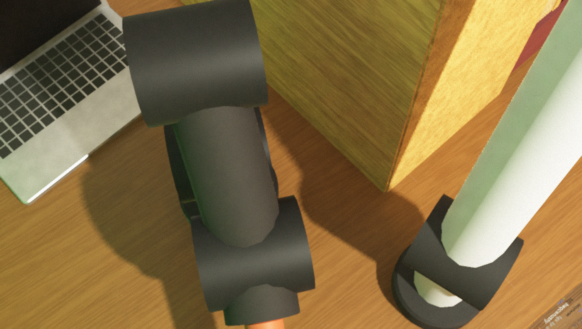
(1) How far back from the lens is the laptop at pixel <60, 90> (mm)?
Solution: 988 mm.
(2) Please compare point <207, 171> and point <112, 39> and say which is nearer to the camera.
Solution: Point <207, 171>.
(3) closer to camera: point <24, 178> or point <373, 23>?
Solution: Point <373, 23>.
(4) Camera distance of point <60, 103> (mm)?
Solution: 978 mm.
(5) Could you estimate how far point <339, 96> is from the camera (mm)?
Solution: 831 mm.
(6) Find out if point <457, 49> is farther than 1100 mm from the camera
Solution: No.
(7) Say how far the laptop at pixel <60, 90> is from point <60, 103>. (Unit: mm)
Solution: 25 mm.
